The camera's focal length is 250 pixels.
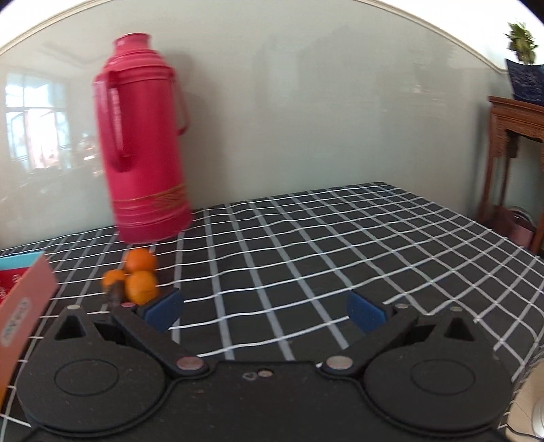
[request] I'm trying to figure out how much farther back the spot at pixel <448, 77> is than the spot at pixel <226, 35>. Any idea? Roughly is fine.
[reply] Around 17cm deeper.
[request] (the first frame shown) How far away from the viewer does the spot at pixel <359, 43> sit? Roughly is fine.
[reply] Close to 49cm.
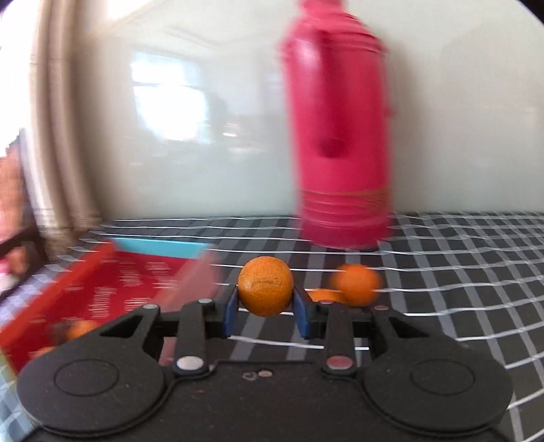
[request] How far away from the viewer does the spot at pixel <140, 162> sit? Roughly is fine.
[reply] Roughly 54cm.
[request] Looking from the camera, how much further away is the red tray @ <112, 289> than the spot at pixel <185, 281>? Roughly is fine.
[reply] 7cm more distance.
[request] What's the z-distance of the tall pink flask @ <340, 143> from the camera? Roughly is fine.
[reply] Roughly 27cm from the viewpoint.
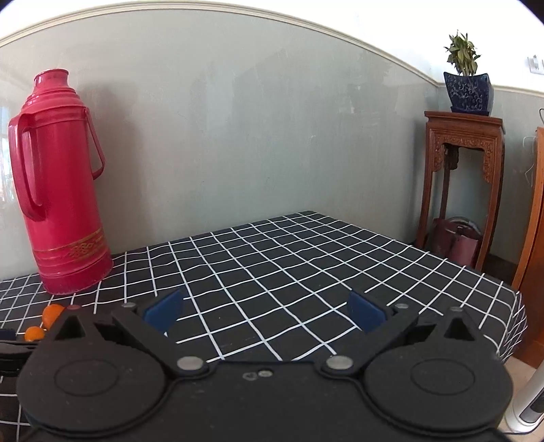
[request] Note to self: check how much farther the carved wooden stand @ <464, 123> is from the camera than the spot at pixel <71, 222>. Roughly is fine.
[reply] My estimate is 30cm.
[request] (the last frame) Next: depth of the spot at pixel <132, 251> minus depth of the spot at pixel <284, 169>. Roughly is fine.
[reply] -16cm, approximately.
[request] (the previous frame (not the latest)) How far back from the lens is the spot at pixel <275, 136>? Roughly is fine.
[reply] Somewhere near 44cm.
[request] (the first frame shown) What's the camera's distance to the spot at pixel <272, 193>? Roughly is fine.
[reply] The camera is 57cm from the spot at pixel <272, 193>.
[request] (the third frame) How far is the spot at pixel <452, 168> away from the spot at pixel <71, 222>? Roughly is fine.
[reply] It's about 130cm.
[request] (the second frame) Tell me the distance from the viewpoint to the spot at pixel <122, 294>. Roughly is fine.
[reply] Estimated at 28cm.
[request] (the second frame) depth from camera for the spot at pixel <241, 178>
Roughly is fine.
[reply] Depth: 49cm.
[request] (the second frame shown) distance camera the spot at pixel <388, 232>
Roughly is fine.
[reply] 35cm.
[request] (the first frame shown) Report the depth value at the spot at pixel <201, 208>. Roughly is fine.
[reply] 51cm.
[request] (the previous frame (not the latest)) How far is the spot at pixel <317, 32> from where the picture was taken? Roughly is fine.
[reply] Depth: 20cm.
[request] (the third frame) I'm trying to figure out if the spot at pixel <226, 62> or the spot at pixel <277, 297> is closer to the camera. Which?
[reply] The spot at pixel <277, 297> is closer to the camera.
